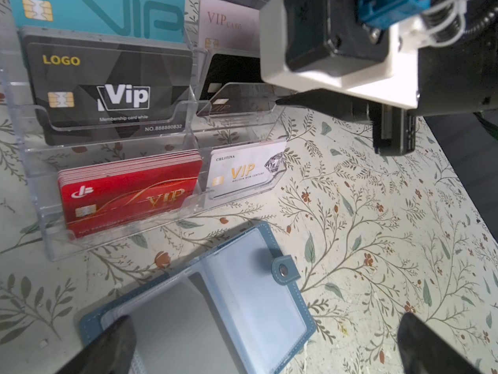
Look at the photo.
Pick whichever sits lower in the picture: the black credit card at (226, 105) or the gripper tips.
the gripper tips
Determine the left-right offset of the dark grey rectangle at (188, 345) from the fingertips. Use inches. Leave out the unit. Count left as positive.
1.9
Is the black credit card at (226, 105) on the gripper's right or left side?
left
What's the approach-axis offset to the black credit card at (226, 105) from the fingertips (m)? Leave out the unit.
0.166
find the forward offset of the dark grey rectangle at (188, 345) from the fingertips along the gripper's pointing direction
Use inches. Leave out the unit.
2.0
